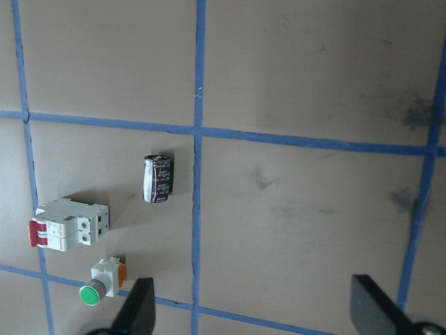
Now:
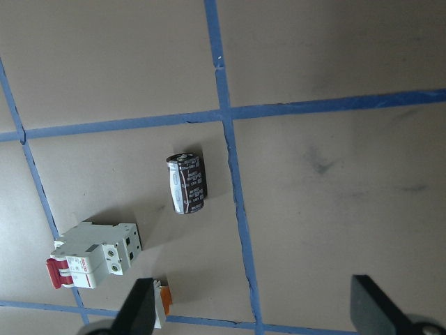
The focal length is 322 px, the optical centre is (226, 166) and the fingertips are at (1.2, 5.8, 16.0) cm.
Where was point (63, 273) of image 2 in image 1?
[41, 234]
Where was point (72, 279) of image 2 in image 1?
[47, 241]
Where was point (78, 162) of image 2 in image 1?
[69, 147]
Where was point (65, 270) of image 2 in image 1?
[42, 232]
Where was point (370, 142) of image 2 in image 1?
[299, 171]
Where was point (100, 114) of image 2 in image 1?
[97, 111]
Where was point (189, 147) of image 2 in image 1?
[164, 151]
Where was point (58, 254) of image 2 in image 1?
[39, 218]
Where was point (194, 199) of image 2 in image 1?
[161, 192]
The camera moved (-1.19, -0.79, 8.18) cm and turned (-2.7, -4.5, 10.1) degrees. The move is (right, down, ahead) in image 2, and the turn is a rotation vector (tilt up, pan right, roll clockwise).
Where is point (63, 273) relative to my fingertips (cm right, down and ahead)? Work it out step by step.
In image 1: (41, 234)
Lens distortion: small
Without the rotation = (41, 234) rotated by (2.7, 4.5, -10.1) degrees = (87, 244)
Shift in y = 244 - 273 = -29 px
Pixels from centre = 244 - 166 = 78 px
Depth = (focal length * move down - pixels from centre * move ahead) / shift = (322 * (-0.79) - 78 * 8.18) / (-29) = (-254.38 - 638.04) / (-29) = -892.42 / (-29) = 30.8 cm
Right of the camera = (x - centre x) * depth / focal length = (63 - 226) * 30.8 / 322 = -15.6 cm
Down from the camera = (y - centre y) * depth / focal length = (273 - 166) * 30.8 / 322 = 10.2 cm
From the fingertips = (right, down, depth) - fingertips = (-15.6, 10.2, 30.8) - (1.2, 5.8, 16.0) = (-16.8, 4.4, 14.8) cm
Between the fingers? no
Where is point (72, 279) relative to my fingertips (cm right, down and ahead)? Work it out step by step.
In image 1: (47, 241)
Lens distortion: small
Without the rotation = (47, 241) rotated by (2.7, 4.5, -10.1) degrees = (94, 249)
Shift in y = 249 - 279 = -30 px
Pixels from centre = 249 - 166 = 83 px
Depth = (focal length * move down - pixels from centre * move ahead) / shift = (322 * (-0.79) - 83 * 8.18) / (-30) = (-254.38 - 678.94) / (-30) = -933.32 / (-30) = 31.1 cm
Right of the camera = (x - centre x) * depth / focal length = (72 - 226) * 31.1 / 322 = -14.9 cm
Down from the camera = (y - centre y) * depth / focal length = (279 - 166) * 31.1 / 322 = 10.9 cm
From the fingertips = (right, down, depth) - fingertips = (-14.9, 10.9, 31.1) - (1.2, 5.8, 16.0) = (-16.1, 5.1, 15.1) cm
Between the fingers? no
